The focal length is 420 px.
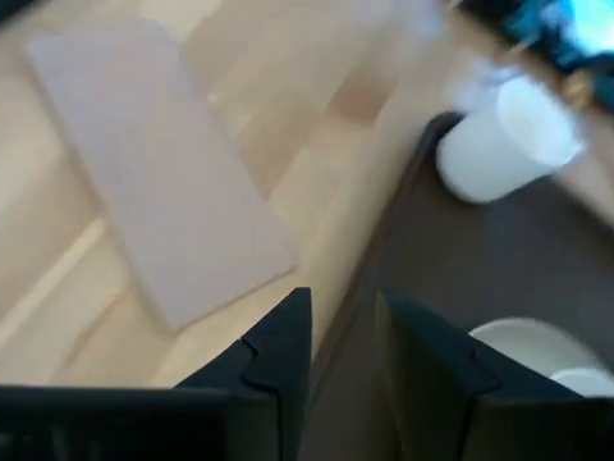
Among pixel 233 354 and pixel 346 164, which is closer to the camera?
pixel 233 354

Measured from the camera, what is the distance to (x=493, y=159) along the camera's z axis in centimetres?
36.6

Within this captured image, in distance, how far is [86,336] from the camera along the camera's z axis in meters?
0.25

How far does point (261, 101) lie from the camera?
1.232ft

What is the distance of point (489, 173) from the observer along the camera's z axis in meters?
0.38

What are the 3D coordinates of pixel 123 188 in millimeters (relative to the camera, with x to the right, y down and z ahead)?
(-132, -30, 293)

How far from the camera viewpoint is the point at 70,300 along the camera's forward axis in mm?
254

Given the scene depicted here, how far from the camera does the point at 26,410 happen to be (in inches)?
1.36

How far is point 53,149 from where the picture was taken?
28.3 cm

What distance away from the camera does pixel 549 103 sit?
1.252 ft

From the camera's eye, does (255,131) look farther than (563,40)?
No

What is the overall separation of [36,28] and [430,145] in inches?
14.11

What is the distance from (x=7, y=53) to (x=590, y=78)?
0.67 m

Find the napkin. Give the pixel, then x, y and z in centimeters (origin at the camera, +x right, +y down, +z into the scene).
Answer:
(156, 167), at (-11.4, -4.8, 31.0)

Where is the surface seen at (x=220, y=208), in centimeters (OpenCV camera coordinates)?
(-6.7, -1.7, 32.0)

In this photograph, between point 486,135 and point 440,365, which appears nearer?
point 440,365

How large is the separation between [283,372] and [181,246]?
0.25m

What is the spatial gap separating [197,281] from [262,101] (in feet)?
0.59
